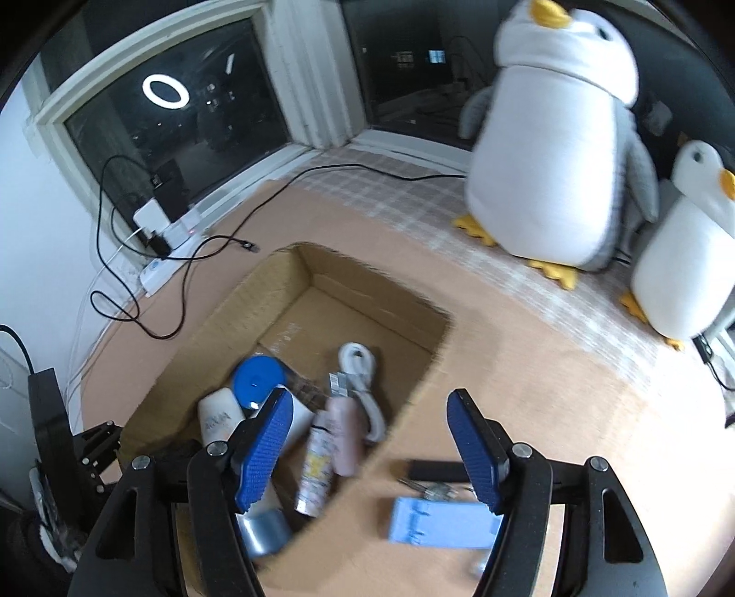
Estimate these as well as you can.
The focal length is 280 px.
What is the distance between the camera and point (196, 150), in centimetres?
36.6 centimetres

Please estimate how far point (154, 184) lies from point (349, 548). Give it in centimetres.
50.2 centimetres

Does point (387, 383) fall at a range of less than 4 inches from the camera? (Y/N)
N

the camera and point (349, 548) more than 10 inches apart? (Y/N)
N

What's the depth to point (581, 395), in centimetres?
18.2 centimetres

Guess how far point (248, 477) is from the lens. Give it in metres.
0.065 metres

